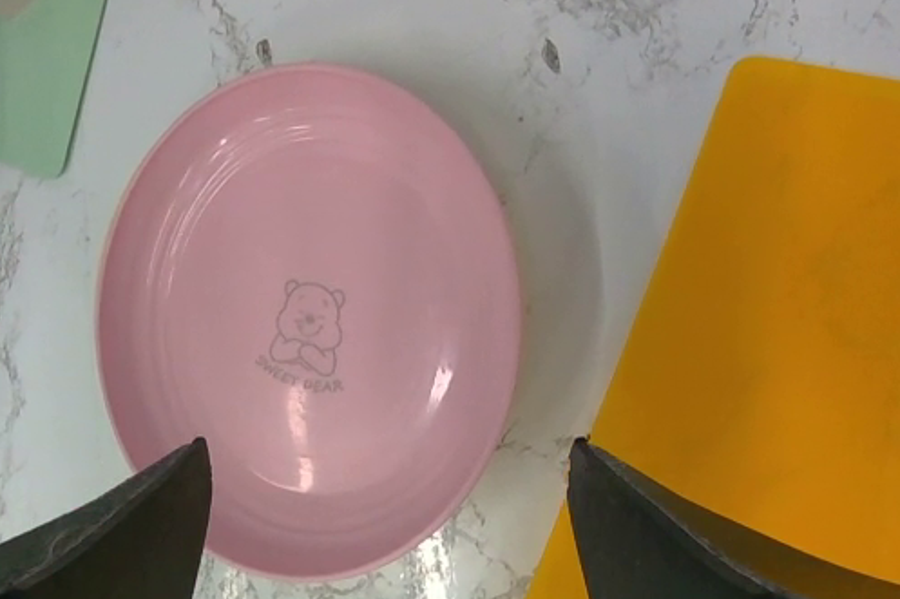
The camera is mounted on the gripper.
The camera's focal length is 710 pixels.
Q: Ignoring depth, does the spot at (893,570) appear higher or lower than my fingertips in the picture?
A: Lower
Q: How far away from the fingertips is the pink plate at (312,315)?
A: 16.5 cm
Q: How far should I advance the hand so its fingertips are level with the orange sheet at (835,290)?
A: 8.3 cm
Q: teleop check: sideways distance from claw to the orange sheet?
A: Right 14.4 cm
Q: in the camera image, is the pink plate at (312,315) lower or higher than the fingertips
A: Higher
